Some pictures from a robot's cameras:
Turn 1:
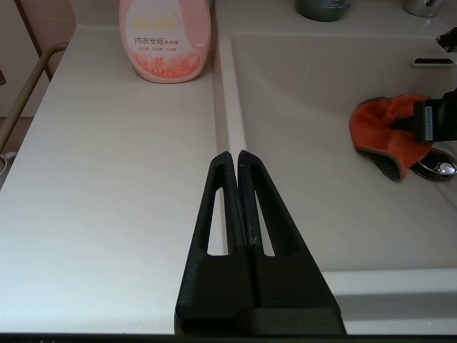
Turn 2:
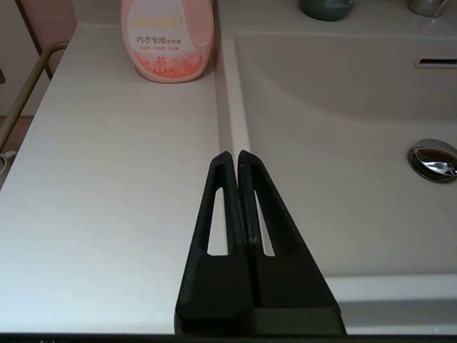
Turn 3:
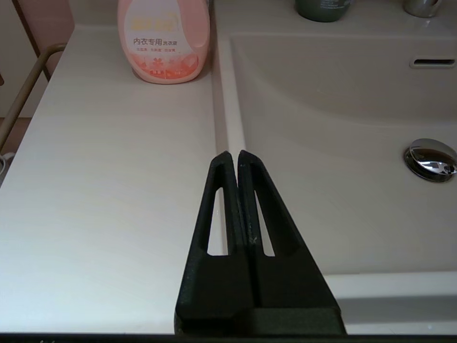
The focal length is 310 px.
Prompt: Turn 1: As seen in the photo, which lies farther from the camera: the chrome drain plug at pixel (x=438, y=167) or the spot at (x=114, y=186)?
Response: chrome drain plug at pixel (x=438, y=167)

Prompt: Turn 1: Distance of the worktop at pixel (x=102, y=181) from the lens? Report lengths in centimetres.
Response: 34.3

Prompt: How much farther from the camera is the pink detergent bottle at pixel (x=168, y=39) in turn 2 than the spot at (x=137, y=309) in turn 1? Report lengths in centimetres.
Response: 13.1

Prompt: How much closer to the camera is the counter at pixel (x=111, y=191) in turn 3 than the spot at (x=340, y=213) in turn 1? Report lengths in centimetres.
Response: 5.4

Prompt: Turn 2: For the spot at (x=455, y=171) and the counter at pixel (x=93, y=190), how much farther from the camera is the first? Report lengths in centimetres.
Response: 10.6

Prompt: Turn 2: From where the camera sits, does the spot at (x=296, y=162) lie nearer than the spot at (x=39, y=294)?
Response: no

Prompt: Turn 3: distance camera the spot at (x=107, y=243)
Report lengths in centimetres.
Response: 29.8

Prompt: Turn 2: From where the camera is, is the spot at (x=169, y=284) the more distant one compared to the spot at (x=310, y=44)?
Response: no

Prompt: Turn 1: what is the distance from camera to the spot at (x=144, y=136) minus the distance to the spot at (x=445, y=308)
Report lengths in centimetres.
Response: 13.4

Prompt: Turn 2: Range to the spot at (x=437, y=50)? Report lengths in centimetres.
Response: 47.6

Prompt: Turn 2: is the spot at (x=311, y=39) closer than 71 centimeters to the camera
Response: yes

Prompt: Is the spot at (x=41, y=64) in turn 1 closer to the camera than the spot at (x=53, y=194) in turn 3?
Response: no

